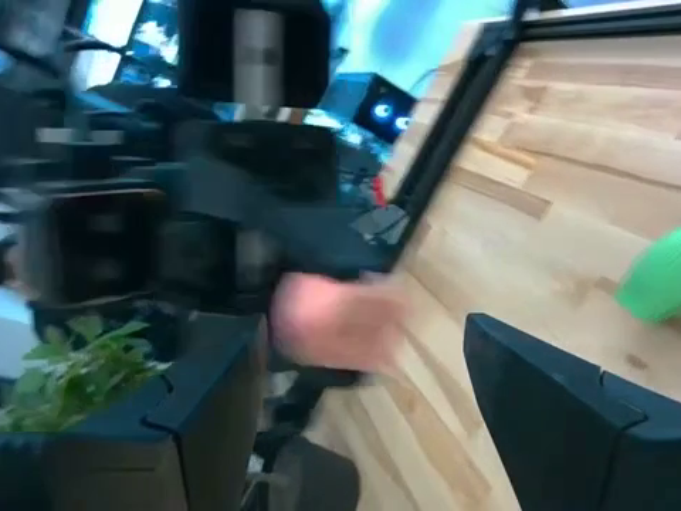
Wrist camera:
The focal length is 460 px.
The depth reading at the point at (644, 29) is 462 millimeters.
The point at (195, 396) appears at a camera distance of 65 millimeters.
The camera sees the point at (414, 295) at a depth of 640 millimeters.
